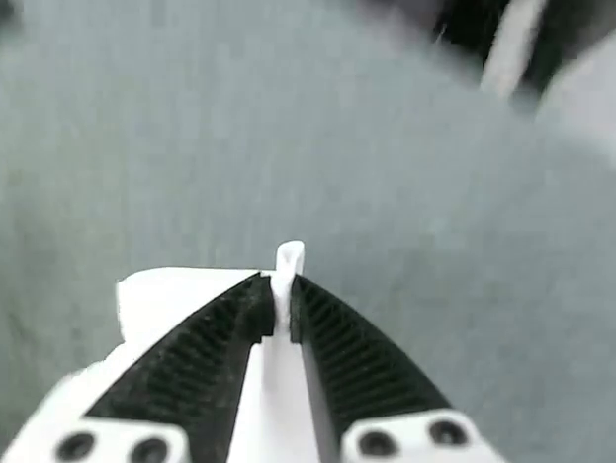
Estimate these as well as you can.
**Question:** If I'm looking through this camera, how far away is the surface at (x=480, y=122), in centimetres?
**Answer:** Roughly 33.2 centimetres.

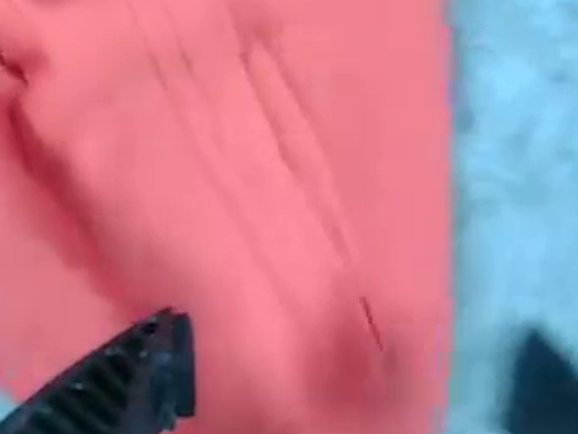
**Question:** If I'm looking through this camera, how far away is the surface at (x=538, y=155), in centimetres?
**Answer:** Roughly 17.9 centimetres.

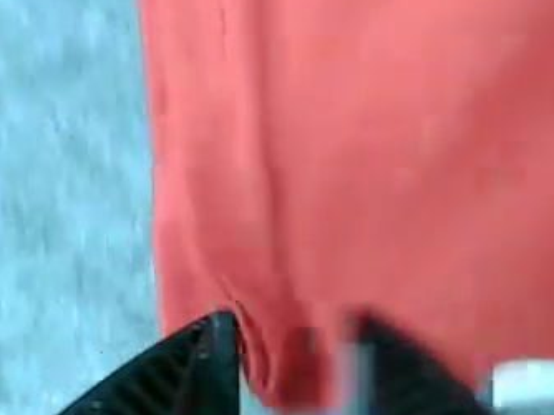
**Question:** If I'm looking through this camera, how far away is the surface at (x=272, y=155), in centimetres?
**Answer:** Roughly 15.5 centimetres.

